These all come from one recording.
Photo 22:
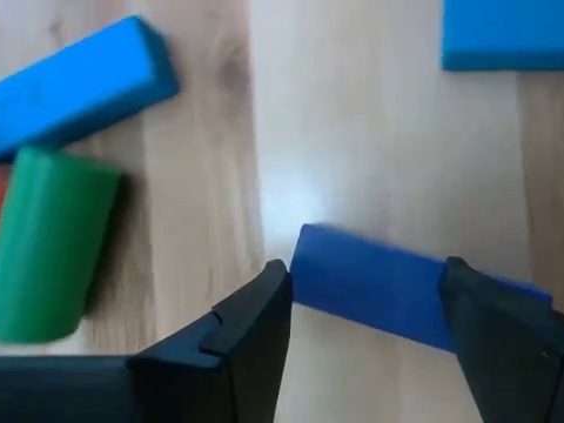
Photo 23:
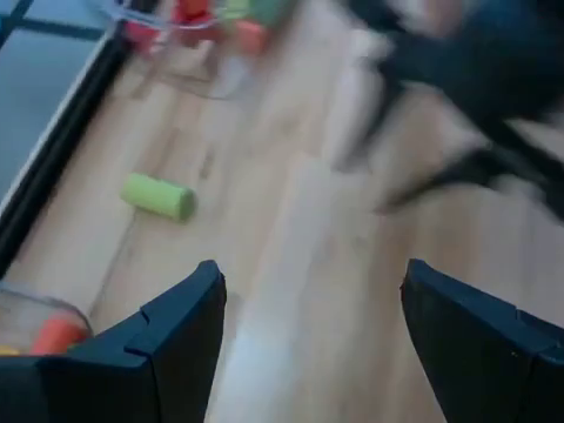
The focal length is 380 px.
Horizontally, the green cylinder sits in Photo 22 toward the left.
